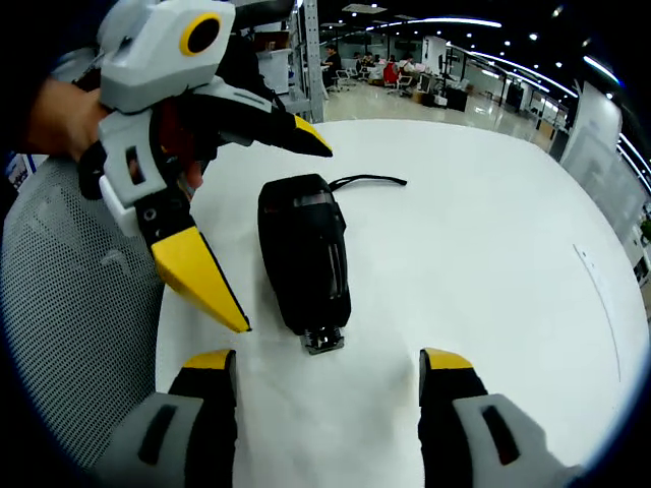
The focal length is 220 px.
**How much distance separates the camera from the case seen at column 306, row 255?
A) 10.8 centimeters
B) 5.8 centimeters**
A

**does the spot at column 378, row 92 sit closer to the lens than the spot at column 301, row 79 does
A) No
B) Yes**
A

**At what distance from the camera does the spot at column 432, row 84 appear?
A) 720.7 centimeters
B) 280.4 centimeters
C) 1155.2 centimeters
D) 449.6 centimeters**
B

